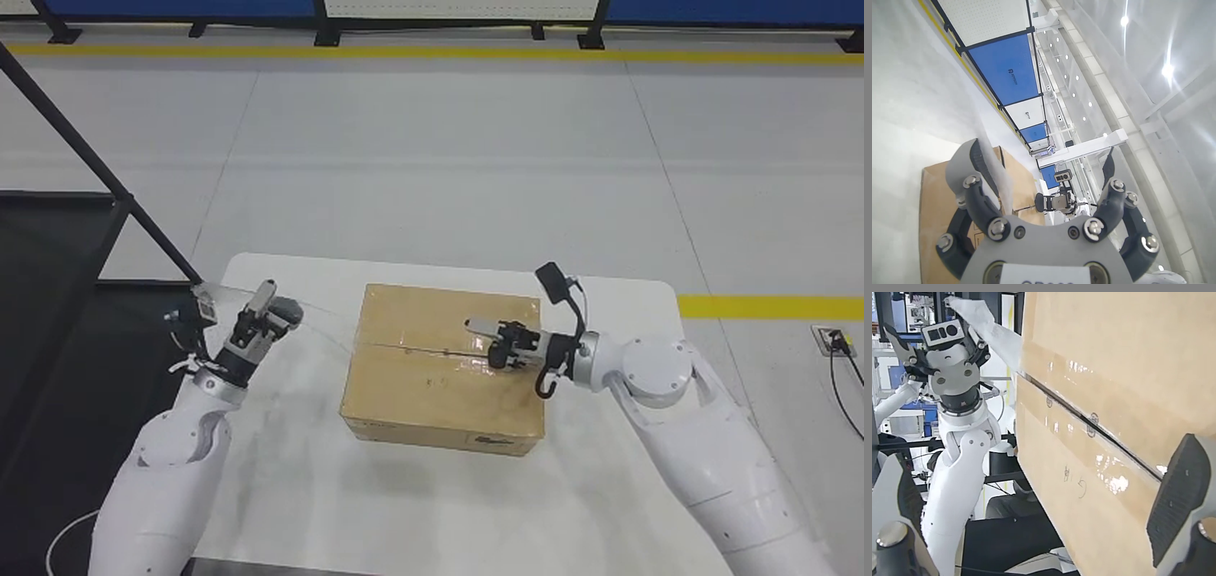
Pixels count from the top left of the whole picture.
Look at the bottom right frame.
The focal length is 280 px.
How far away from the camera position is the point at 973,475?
20.20 inches

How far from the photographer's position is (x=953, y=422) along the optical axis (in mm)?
461

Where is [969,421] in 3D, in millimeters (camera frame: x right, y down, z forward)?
(-122, -16, 459)

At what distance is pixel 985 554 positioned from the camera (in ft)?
2.79

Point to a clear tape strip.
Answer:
(989, 331)

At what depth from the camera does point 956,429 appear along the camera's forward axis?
469 millimetres

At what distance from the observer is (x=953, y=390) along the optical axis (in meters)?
0.41

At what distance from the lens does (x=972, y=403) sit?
0.45 meters

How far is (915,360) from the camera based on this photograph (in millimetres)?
363

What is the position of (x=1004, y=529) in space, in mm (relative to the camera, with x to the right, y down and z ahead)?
(-124, 299, 878)

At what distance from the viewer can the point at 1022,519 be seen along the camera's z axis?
91.2 centimetres
